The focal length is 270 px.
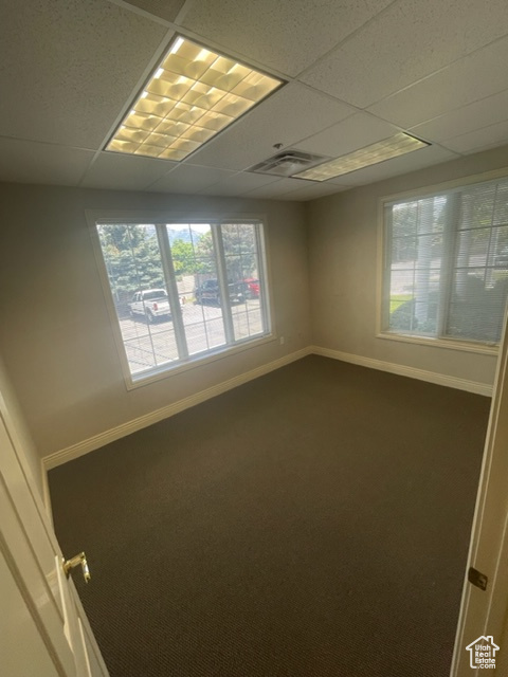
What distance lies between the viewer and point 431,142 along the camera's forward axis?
217 centimetres

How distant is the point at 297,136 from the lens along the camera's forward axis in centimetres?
183

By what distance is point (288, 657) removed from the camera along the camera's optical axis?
119 centimetres

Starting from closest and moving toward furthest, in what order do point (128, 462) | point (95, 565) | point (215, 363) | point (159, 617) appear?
point (159, 617)
point (95, 565)
point (128, 462)
point (215, 363)

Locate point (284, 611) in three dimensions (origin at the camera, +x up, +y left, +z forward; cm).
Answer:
(-134, -15, 134)

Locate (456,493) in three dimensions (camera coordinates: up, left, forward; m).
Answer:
(-1.07, -1.40, 1.89)

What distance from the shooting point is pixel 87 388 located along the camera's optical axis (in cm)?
266

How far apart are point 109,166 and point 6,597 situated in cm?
242

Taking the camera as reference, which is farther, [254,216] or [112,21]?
[254,216]

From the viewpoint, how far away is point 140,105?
144 cm

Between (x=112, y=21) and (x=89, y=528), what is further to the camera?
(x=89, y=528)

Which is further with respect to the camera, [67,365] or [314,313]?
[314,313]

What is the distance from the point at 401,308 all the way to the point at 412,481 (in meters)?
2.21

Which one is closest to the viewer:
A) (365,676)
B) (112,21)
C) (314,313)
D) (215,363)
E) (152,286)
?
(112,21)

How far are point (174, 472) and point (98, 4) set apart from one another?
8.67 ft

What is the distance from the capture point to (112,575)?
157 centimetres

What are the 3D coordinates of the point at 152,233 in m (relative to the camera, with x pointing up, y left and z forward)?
(1.12, 1.08, 2.92)

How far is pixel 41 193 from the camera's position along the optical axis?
2.25m

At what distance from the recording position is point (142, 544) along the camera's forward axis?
5.74 ft

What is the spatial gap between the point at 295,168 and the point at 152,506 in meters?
3.04

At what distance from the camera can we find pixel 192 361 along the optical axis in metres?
3.36

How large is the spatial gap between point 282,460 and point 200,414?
1223 millimetres

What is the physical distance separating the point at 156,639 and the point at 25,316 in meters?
2.36
